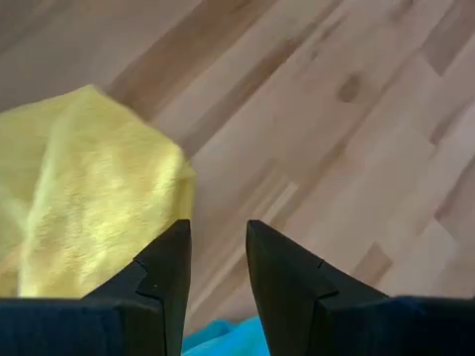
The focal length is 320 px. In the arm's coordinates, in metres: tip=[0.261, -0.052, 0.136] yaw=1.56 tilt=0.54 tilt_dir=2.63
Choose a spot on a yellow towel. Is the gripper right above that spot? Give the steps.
Yellow towel: at (62, 181)
Where the gripper would land: (154, 226)
Offset right in the image: about -0.065 m
Offset up in the image: about 0.030 m
Image right, in the arm's axes = (cos(yaw), sin(yaw)) = (cos(1.56), sin(1.56)) = (0.011, 1.000)
Image up, in the arm's axes = (-sin(yaw), cos(yaw)) = (-1.000, 0.011)
Move = offset right * image right + offset up * image up = -0.065 * (0.011, 1.000) + 0.030 * (-1.000, 0.011) = (-0.031, -0.065) m
Goal = tip + move = (0.261, -0.052) + (-0.031, -0.065) = (0.230, -0.117) m
Length of the move = sqrt((-0.031)^2 + (-0.065)^2) = 0.072 m
Lined up (within 0.02 m)? 0.072 >= 0.02, so no
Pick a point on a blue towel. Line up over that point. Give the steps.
Blue towel: at (225, 339)
Where the gripper would land: (154, 226)
Offset right in the image: about 0.053 m
Offset up in the image: about -0.085 m
Image right, in the arm's axes = (cos(yaw), sin(yaw)) = (cos(1.56), sin(1.56)) = (0.011, 1.000)
Image up, in the arm's axes = (-sin(yaw), cos(yaw)) = (-1.000, 0.011)
Move = offset right * image right + offset up * image up = 0.053 * (0.011, 1.000) + (-0.085) * (-1.000, 0.011) = (0.086, 0.052) m
Goal = tip + move = (0.261, -0.052) + (0.086, 0.052) = (0.347, 0.000) m
Length of the move = sqrt(0.086^2 + 0.052^2) = 0.100 m
Lined up already (within 0.02 m)? 0.100 >= 0.02, so no
